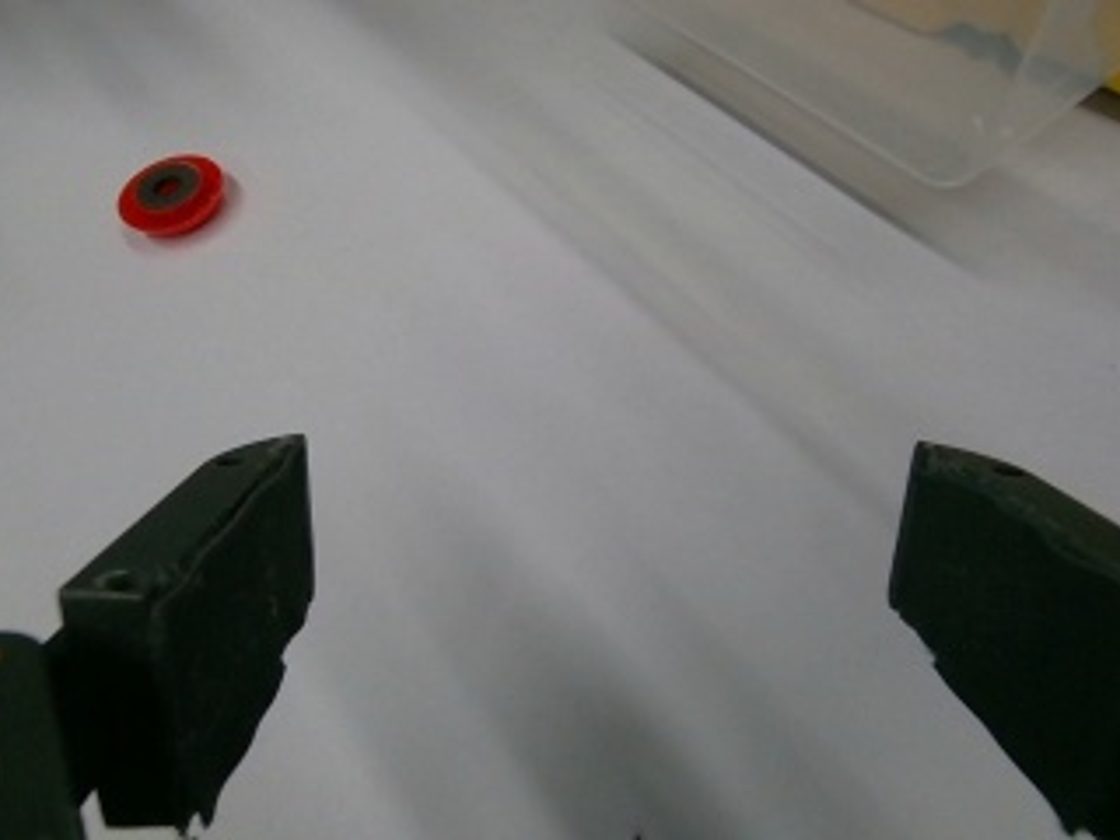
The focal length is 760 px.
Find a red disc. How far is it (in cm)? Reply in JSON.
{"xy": [169, 201], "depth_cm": 20.6}
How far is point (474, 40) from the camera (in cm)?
24.0
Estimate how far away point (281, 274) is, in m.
0.196
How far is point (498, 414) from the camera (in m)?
0.167
